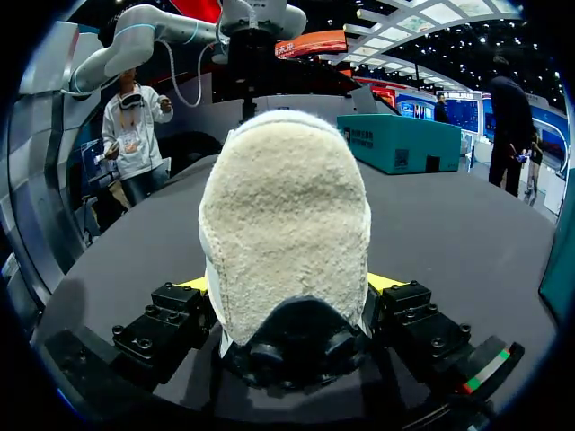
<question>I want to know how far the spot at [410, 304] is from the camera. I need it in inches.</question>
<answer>2.5</answer>
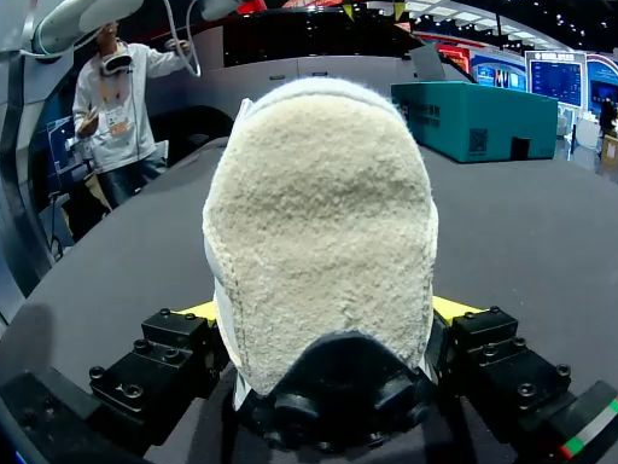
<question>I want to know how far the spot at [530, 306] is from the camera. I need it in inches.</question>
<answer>4.5</answer>
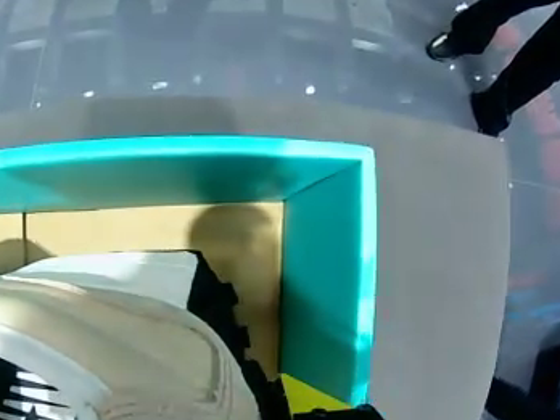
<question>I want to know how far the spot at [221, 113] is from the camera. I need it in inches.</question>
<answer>10.6</answer>
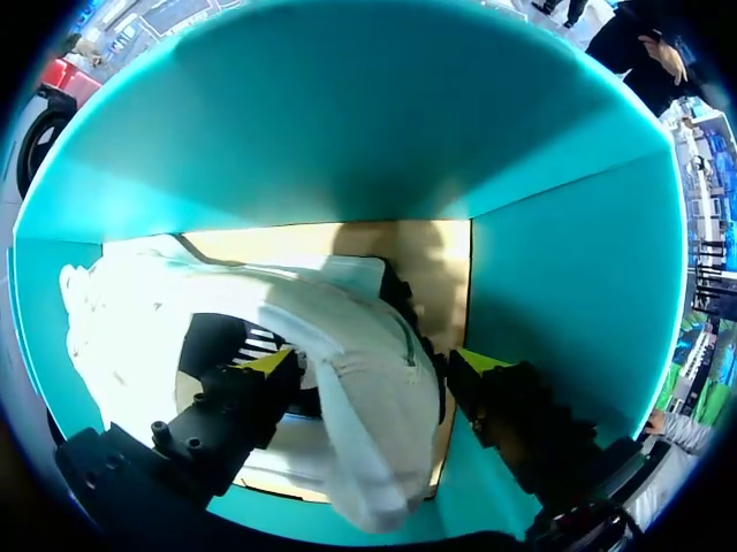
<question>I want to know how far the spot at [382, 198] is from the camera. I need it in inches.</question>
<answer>3.8</answer>
